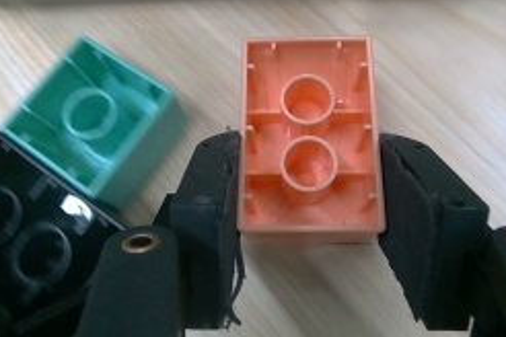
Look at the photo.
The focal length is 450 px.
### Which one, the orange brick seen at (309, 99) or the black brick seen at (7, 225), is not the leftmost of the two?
the orange brick

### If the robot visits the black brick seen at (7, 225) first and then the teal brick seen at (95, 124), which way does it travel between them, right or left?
right

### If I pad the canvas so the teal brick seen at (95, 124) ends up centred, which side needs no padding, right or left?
right

